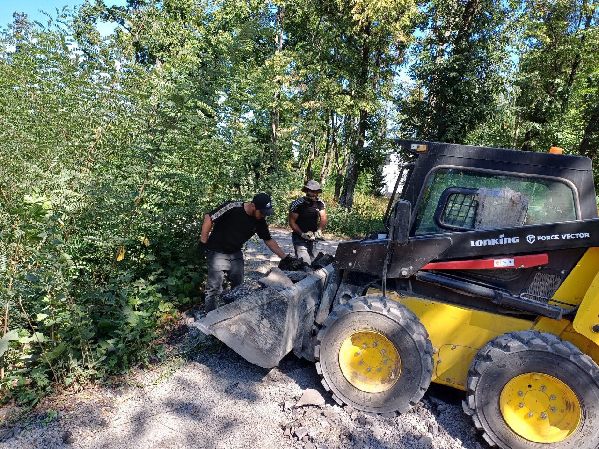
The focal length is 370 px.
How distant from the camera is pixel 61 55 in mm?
3916

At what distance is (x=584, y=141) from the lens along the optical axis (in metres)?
16.4

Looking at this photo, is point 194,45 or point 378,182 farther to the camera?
point 378,182

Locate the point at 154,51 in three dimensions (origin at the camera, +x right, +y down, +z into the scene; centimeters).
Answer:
(-312, -372, 793)

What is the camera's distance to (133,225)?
159 inches

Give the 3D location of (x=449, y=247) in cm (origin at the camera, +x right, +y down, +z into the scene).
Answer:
(128, 20, 318)

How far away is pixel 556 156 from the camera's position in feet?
9.87

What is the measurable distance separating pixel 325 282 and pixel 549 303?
84.7 inches

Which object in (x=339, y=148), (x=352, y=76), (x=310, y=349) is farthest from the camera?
(x=339, y=148)

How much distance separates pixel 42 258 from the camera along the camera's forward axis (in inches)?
116

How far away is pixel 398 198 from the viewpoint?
376cm

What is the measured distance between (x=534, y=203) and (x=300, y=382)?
103 inches

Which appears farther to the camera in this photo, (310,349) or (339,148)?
(339,148)

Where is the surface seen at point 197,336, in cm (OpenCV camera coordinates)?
(-116, 127, 420)

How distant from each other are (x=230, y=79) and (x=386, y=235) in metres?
2.76

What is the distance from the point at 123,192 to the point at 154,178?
36cm

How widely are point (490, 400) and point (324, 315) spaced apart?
5.32 ft

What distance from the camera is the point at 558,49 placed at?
16.5 meters

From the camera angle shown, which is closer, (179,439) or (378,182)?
(179,439)

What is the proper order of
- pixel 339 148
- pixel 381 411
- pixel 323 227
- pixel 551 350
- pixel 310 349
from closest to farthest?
pixel 551 350 → pixel 381 411 → pixel 310 349 → pixel 323 227 → pixel 339 148

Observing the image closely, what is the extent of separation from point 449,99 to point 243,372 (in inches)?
495

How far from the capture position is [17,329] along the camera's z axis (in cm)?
281

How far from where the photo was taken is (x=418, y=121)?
1431 cm
